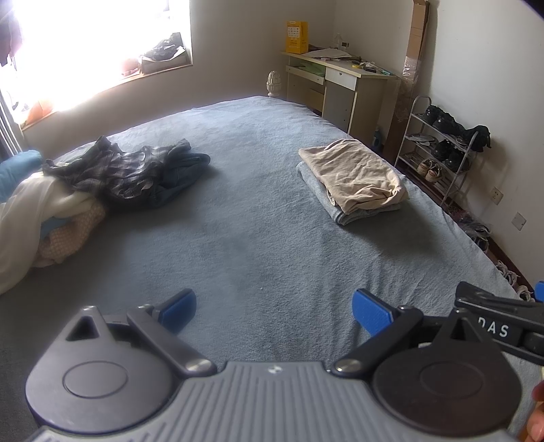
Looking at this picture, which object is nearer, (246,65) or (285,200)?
(285,200)

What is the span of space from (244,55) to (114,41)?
3.687ft

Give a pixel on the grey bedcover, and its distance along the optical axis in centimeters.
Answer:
(237, 238), 54.5 centimeters

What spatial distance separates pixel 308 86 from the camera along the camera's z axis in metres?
1.71

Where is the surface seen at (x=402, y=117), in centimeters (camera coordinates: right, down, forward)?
(84.3, -74.9, 139.8)

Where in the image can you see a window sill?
[102,78]

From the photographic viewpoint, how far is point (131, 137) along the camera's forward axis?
0.91 meters

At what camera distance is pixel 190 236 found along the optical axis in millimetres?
552

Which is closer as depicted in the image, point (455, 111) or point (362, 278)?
point (362, 278)

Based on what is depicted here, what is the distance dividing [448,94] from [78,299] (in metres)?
1.92

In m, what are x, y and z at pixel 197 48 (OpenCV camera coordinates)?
(-0.554, -1.316, 1.420)

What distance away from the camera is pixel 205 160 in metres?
0.72

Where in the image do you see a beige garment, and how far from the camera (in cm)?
(355, 175), 59.3 cm

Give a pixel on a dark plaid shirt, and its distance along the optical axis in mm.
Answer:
(112,168), 603 mm

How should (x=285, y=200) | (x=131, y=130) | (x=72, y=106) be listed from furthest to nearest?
1. (x=72, y=106)
2. (x=131, y=130)
3. (x=285, y=200)

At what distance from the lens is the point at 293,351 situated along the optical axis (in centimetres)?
38.6

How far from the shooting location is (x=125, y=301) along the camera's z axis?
446 mm

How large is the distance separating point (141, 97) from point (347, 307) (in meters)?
1.88

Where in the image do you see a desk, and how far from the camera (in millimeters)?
(339,81), 1326 millimeters

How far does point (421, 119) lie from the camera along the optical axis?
1.18 meters

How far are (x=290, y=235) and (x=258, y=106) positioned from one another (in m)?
0.81

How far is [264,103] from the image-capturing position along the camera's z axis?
113.7cm
